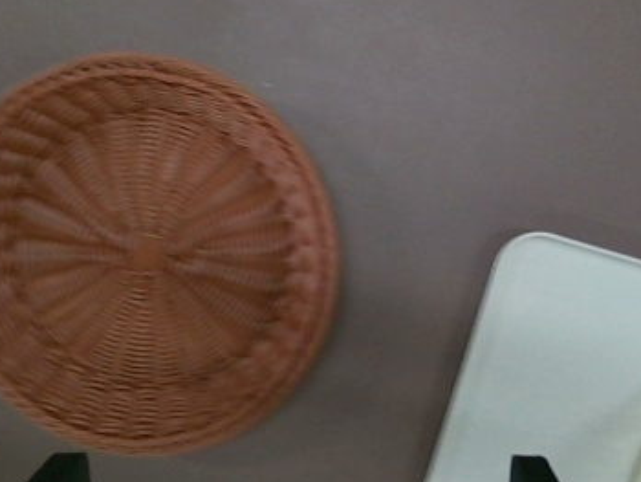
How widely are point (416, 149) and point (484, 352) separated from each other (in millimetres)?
170

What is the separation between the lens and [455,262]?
557 millimetres

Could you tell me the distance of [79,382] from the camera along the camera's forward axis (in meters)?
0.566

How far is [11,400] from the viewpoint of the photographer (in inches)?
21.21

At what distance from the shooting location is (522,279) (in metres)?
0.553

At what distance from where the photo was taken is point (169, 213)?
553mm

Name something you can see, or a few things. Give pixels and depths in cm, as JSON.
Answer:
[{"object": "tray", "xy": [575, 372], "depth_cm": 56.0}, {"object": "basket", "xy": [134, 255], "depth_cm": 56.0}]

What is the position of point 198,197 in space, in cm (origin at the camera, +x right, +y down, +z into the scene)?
(-9.3, -3.4, 55.0)

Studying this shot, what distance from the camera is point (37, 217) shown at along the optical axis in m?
0.562

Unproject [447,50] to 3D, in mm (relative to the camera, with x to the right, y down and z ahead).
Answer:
(98, -146, 538)

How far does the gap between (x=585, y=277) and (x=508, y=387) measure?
0.351ft

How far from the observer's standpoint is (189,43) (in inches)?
21.62

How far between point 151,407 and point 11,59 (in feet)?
0.952

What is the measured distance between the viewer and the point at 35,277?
56.8cm

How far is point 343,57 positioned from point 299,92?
0.043 metres

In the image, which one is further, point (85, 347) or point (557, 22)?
point (85, 347)

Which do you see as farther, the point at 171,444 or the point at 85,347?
the point at 85,347

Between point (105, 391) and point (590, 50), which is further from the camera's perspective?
point (105, 391)
